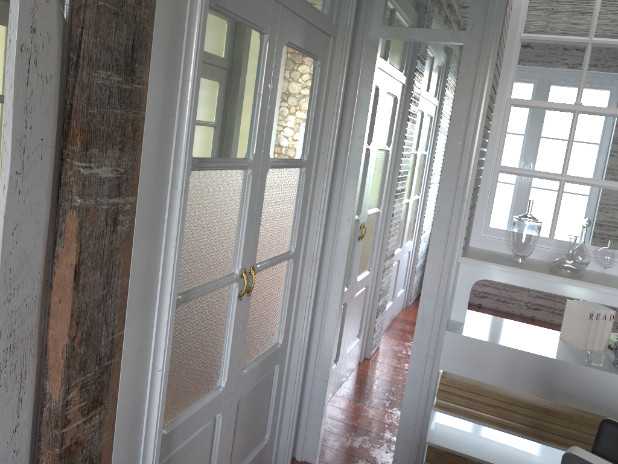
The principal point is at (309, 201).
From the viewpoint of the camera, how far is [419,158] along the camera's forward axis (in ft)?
16.1

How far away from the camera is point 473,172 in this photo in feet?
7.71

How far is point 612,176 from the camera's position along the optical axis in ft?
8.09

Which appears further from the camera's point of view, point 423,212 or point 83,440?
point 423,212

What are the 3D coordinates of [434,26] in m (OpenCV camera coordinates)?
(0.57, -0.79, 2.40)

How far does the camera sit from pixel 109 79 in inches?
43.8

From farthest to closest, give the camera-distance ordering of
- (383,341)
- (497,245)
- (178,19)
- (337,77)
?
(383,341) > (497,245) > (337,77) > (178,19)

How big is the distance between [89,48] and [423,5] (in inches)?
69.3

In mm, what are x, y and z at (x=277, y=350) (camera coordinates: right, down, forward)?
(-143, 669, 2407)

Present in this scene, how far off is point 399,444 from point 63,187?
210 cm

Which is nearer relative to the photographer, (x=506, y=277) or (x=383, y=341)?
(x=506, y=277)

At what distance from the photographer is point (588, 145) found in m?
2.49

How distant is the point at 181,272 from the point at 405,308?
14.1ft

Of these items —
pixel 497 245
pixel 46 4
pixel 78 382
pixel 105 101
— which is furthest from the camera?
pixel 497 245

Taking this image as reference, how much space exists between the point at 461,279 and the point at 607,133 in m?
0.94

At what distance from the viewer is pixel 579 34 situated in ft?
8.11

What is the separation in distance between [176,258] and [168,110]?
39 cm

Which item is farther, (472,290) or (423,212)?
(472,290)

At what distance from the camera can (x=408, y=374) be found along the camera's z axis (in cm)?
251

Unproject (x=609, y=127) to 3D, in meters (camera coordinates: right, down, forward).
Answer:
(1.38, -0.34, 2.45)

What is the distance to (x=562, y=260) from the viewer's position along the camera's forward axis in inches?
90.5

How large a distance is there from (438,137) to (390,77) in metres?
2.19

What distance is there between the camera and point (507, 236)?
103 inches
